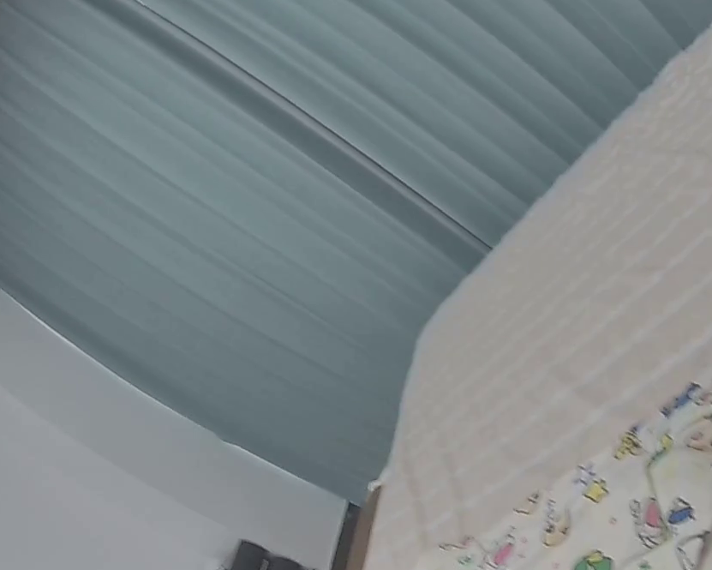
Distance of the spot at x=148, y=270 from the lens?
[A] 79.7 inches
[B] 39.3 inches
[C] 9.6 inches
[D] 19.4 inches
A
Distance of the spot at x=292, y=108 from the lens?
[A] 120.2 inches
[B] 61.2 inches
B
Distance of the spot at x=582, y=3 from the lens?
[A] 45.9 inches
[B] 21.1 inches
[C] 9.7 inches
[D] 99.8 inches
A
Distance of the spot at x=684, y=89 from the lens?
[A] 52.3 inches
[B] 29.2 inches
B
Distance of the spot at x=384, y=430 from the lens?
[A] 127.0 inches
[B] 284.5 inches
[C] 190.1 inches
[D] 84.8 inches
D
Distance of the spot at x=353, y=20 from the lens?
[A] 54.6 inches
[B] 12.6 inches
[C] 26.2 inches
A
